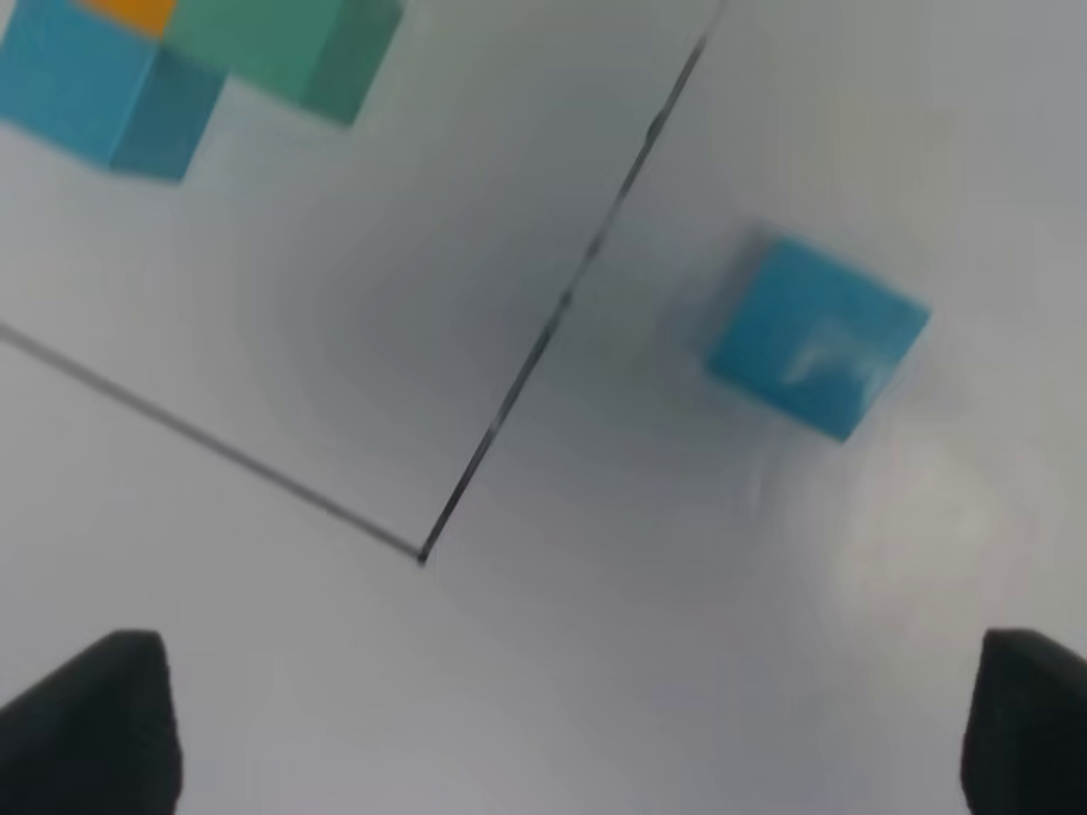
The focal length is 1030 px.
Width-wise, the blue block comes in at 4.2 centimeters.
